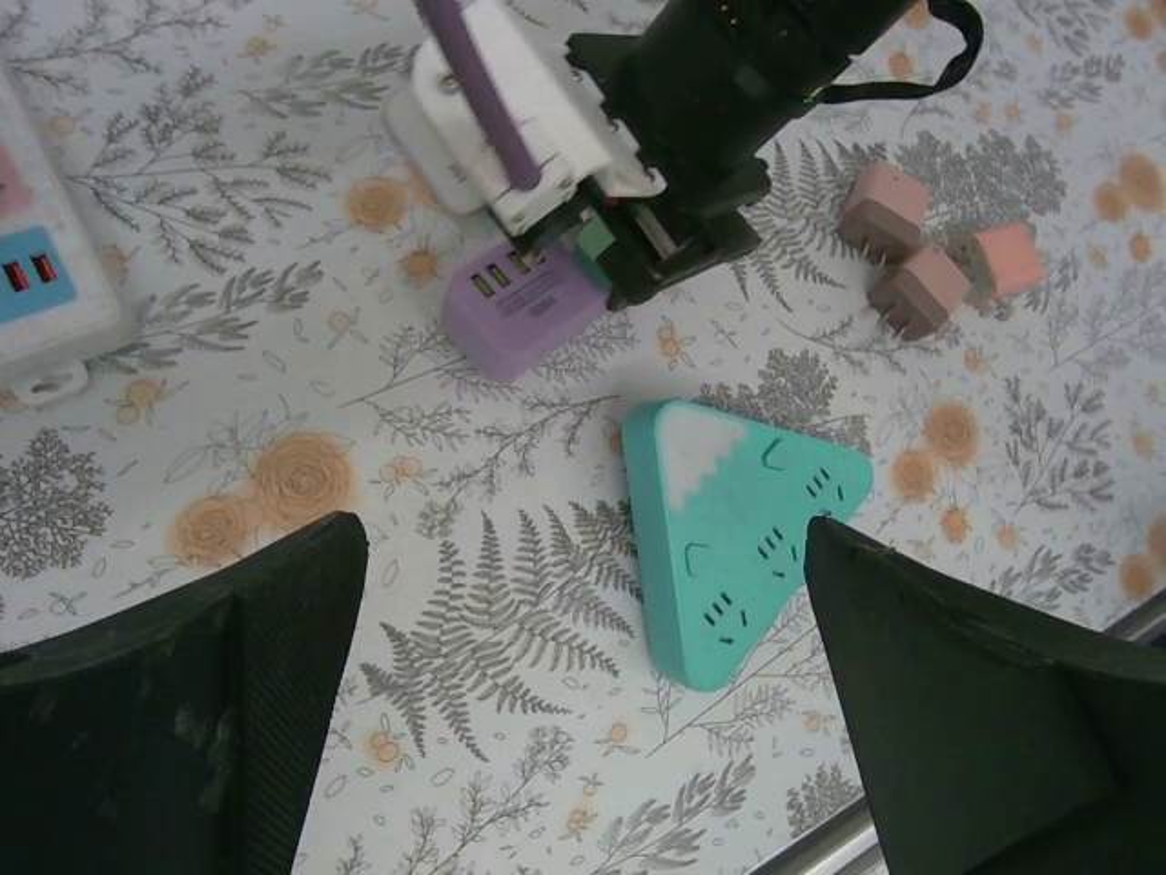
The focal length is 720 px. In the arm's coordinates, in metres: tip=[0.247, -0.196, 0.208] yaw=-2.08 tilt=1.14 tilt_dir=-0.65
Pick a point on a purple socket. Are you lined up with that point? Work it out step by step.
Purple socket: at (520, 310)
Spot straight below the gripper: (462, 578)
Gap right in the picture ≈ 0.014 m
Gap up in the picture ≈ 0.116 m
Picture right, in the arm's axes = (cos(yaw), sin(yaw)) = (cos(-2.08), sin(-2.08)) = (-0.487, -0.873)
Picture up, in the arm's axes = (-sin(yaw), cos(yaw)) = (0.873, -0.487)
Move = gap right × picture right + gap up × picture up = 0.014 × (-0.487, -0.873) + 0.116 × (0.873, -0.487) = (0.094, -0.069) m
New position = tip + move = (0.247, -0.196) + (0.094, -0.069) = (0.341, -0.265) m
Distance to move = √(0.094² + (-0.069)²) = 0.117 m
Lined up (within 0.02 m)? 0.117 ≥ 0.02, so no
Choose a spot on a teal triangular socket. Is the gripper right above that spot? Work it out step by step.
Teal triangular socket: at (738, 529)
Spot straight below the gripper: (462, 578)
Gap right in the picture ≈ 0.123 m
Gap up in the picture ≈ 0.023 m
Picture right, in the arm's axes = (cos(yaw), sin(yaw)) = (cos(-2.08), sin(-2.08)) = (-0.487, -0.873)
Picture up, in the arm's axes = (-sin(yaw), cos(yaw)) = (0.873, -0.487)
Move = gap right × picture right + gap up × picture up = 0.123 × (-0.487, -0.873) + 0.023 × (0.873, -0.487) = (-0.040, -0.119) m
New position = tip + move = (0.247, -0.196) + (-0.040, -0.119) = (0.207, -0.315) m
Distance to move = √((-0.040)² + (-0.119)²) = 0.126 m
Lined up (within 0.02 m)? 0.126 ≥ 0.02, so no
